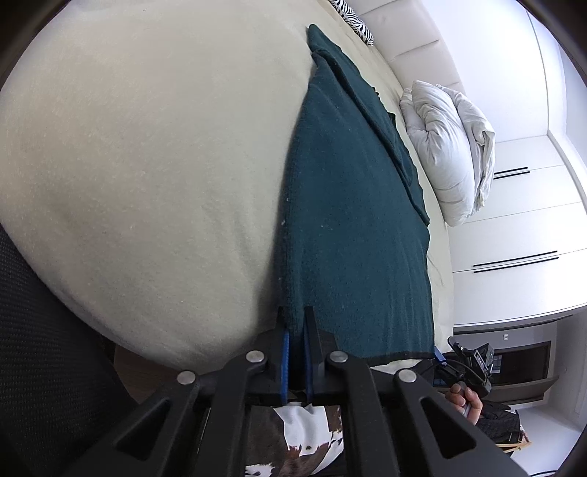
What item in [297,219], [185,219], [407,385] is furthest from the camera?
[297,219]

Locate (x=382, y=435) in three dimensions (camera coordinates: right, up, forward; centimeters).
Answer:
(2.3, -4.7, 4.2)

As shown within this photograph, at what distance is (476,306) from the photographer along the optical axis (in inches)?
61.71

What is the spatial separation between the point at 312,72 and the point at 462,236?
2.206 metres

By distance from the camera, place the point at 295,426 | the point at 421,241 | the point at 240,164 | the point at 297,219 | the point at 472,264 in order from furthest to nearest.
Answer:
the point at 472,264 > the point at 421,241 > the point at 295,426 > the point at 297,219 > the point at 240,164

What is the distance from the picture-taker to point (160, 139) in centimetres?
7.6

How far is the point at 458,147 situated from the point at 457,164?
74 millimetres

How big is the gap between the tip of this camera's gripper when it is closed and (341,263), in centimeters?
6.8

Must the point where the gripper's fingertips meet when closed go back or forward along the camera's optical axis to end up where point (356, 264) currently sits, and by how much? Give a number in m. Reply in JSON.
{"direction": "forward", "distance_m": 0.071}

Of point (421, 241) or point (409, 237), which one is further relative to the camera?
point (421, 241)

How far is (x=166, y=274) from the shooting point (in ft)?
0.251

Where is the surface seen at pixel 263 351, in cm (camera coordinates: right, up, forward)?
(-1.2, -3.8, 8.3)

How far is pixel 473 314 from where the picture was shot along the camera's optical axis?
1.578 meters

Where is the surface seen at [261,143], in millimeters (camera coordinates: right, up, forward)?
(-19, 66, 123)

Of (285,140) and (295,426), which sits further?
(295,426)

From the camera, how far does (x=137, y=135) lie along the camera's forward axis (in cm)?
6.8

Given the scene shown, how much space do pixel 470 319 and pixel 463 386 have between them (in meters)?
1.743

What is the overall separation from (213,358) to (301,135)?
154 mm

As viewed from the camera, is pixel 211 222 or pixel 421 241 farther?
pixel 421 241

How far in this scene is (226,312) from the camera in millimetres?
95

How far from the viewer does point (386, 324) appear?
0.754 ft

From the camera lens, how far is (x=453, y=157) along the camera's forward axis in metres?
0.654

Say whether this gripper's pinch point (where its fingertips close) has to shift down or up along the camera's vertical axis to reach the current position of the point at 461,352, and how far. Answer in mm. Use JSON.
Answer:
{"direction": "down", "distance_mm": 211}

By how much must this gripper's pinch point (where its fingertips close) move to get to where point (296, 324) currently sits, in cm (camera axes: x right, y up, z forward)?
(0.2, 0.0, -2.1)

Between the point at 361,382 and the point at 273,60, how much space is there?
23.3 cm

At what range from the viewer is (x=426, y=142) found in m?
0.690
